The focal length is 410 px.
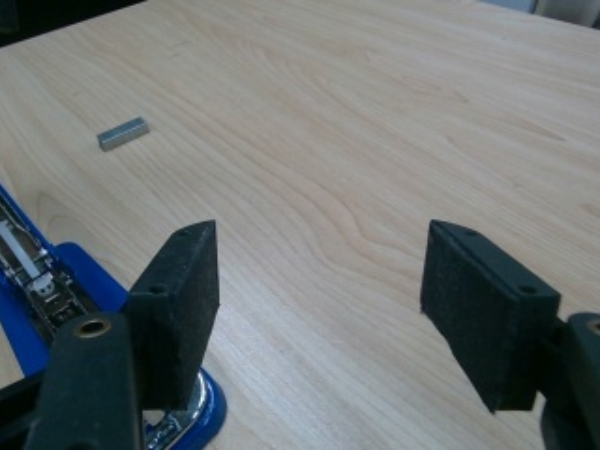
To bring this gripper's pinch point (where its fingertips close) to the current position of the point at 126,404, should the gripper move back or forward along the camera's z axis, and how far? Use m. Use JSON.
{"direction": "back", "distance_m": 0.061}

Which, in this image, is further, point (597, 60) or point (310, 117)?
point (597, 60)

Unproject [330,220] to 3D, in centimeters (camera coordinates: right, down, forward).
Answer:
(1.7, -0.3, 23.4)

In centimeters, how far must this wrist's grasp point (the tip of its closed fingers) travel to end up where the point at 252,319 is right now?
9.2

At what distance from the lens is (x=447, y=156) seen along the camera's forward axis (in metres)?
0.269

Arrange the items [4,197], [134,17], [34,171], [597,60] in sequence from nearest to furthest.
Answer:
[4,197] < [34,171] < [597,60] < [134,17]

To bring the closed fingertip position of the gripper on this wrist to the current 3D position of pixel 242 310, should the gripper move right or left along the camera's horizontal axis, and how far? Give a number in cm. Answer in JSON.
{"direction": "left", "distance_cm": 3.3}

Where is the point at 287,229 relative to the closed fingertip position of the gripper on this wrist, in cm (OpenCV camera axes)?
(-1.2, -0.6, 11.9)

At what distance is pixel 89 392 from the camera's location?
0.053 m

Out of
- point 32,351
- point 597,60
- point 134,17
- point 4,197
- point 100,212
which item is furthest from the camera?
point 134,17

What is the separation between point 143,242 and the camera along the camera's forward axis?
22.9 cm

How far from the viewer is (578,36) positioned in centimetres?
37.8

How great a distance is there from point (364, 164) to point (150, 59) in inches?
10.09

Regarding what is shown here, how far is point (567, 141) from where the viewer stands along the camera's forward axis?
0.275 m

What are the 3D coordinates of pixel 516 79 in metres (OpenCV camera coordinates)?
(0.174, -0.117, 0.332)

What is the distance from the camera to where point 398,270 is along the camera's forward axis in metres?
0.209

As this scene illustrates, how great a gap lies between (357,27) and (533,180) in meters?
0.257

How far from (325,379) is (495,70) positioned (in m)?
0.301

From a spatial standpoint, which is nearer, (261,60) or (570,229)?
(570,229)

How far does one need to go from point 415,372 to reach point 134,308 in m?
0.137

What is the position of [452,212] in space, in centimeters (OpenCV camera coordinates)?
(8.7, -0.7, 23.5)

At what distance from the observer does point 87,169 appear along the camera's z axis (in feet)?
0.909

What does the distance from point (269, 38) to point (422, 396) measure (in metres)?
0.365

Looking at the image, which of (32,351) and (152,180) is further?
(152,180)

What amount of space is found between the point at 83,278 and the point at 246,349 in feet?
0.297

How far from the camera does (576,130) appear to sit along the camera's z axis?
282 millimetres

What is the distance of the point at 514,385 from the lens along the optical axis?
69mm
